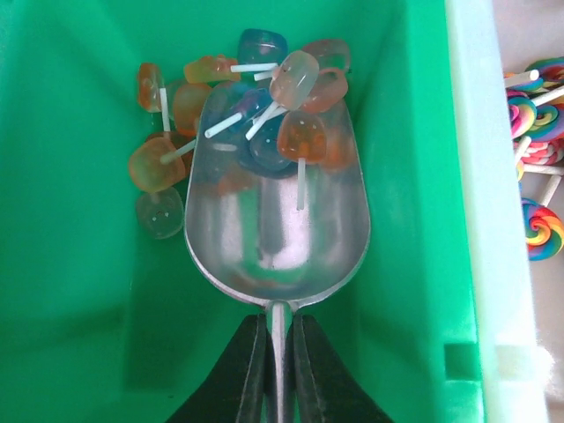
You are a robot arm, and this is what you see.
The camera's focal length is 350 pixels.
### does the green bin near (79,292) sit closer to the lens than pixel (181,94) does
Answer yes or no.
yes

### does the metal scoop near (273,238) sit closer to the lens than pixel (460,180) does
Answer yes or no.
no

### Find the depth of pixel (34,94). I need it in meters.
around 0.098m

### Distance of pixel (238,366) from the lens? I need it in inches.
around 2.5in

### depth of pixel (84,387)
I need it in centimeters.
around 11.8cm

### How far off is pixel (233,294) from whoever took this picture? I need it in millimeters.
around 102mm

